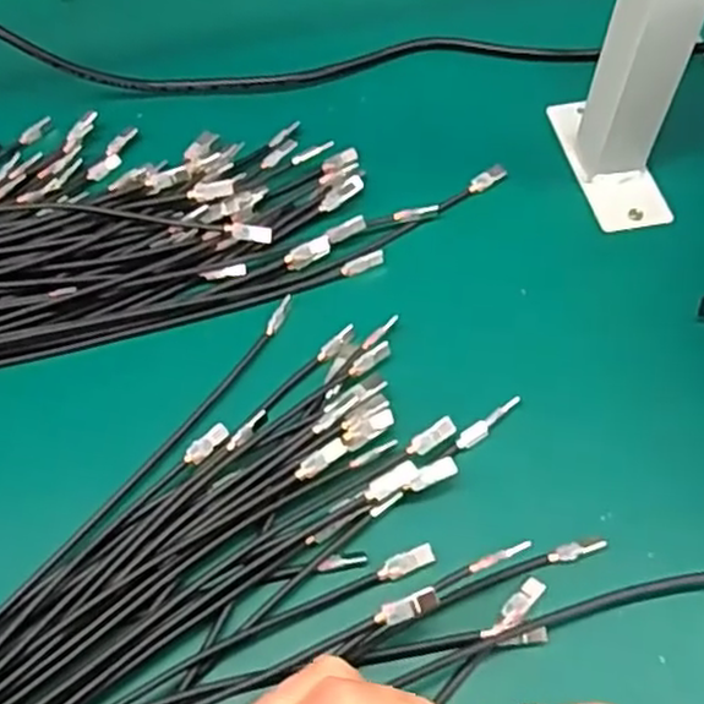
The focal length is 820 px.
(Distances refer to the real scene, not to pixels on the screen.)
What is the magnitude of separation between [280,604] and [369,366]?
0.385 feet

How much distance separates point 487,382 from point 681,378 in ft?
0.292

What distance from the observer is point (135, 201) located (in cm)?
43.0

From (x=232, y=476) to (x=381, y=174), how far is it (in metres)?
0.198

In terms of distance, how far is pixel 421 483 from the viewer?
0.356 m

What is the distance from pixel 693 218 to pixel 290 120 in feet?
0.768

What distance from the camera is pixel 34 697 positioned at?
0.319 metres

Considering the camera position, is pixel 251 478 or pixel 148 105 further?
pixel 148 105

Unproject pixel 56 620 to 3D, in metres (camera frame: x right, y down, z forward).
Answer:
(-0.121, 0.109, 0.331)

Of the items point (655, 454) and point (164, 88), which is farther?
point (164, 88)

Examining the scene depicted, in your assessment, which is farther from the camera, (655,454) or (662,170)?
(662,170)

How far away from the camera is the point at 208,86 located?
0.513m

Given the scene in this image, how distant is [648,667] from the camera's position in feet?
1.088

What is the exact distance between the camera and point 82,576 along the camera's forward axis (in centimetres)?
34.2

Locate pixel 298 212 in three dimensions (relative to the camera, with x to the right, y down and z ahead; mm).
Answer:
(-30, -78, 450)

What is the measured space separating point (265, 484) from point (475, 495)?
9.3cm

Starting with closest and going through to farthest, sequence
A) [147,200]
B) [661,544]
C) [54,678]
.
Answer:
[54,678], [661,544], [147,200]

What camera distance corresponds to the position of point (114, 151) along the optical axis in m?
0.486

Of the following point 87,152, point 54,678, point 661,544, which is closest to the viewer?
point 54,678

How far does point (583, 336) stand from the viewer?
414 mm

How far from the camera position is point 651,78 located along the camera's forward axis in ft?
1.340

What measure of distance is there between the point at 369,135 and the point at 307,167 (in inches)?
1.87

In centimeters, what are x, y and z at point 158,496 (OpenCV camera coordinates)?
(-8.7, 6.4, 36.2)
